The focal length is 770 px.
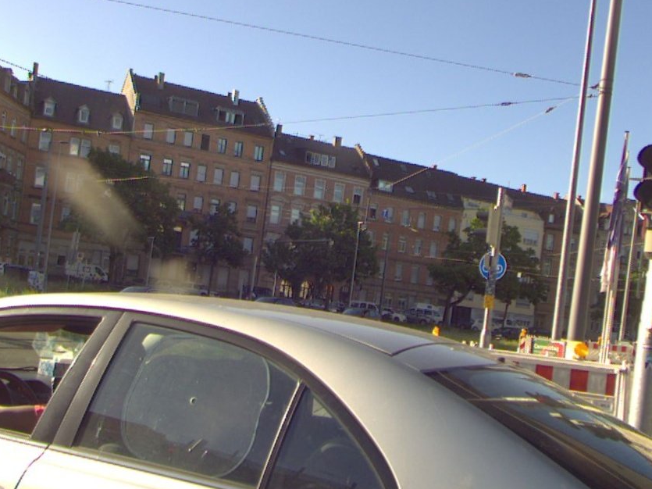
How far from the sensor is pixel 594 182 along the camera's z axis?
52.3ft

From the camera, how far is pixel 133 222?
62286 mm

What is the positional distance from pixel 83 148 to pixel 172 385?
7979 cm

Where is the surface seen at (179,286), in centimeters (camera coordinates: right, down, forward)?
(-1398, 383, 7156)

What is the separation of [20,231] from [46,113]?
1181 centimetres

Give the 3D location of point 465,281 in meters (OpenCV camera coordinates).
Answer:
(14.00, 3.79, 80.21)

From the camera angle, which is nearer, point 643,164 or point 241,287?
point 643,164

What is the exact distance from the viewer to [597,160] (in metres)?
16.0

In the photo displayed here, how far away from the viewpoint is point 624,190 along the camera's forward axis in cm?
2261

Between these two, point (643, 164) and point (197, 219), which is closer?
point (643, 164)

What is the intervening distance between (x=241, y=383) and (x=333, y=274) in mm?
75103

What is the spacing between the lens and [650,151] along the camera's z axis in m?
6.54

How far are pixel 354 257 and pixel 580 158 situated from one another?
190ft

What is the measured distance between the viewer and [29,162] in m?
76.2

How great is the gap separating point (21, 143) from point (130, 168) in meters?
17.4

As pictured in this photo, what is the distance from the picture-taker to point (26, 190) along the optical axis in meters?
76.0

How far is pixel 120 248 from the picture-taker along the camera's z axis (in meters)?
69.8

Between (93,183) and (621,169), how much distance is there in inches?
1989

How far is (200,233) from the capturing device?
68909 millimetres

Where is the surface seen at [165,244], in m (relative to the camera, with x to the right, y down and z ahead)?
(-14.52, 0.03, 67.87)
